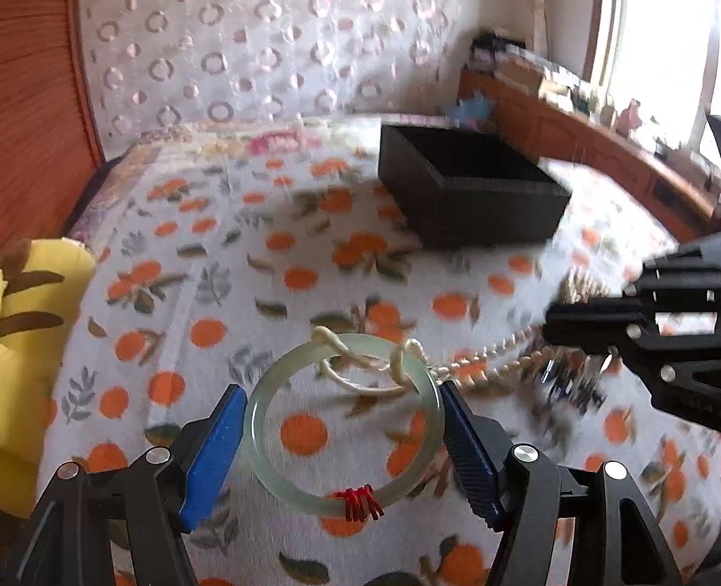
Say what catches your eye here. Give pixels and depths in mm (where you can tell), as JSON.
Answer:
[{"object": "yellow plush toy", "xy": [0, 368]}, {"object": "orange-print bedspread", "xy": [212, 335], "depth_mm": 172}, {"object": "pale green jade bangle", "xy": [256, 411]}, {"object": "wooden headboard", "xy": [6, 112]}, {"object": "pearl necklace", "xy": [489, 376]}, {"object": "open black box", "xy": [473, 204], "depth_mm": 211}]

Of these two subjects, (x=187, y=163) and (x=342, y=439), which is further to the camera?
(x=187, y=163)

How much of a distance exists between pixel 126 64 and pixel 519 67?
2.255 meters

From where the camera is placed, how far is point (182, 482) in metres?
0.063

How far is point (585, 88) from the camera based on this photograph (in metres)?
1.309

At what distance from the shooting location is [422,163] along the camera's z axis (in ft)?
0.713

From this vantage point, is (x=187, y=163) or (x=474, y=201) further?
(x=187, y=163)

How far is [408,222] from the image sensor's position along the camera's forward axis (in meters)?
0.261

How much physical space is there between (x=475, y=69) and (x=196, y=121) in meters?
1.843

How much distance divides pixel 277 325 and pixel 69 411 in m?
0.136

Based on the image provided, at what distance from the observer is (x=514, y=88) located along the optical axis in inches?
59.70

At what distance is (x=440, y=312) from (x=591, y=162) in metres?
1.550

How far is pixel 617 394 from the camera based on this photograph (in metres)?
0.160

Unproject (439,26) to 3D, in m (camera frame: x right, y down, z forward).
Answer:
(0.535, -1.710, 1.600)

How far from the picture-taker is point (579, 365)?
0.509 ft

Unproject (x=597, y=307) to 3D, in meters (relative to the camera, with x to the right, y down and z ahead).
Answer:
(0.115, 0.006, 0.132)

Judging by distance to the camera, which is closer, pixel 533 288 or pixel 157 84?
pixel 533 288

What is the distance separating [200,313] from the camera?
0.182 meters
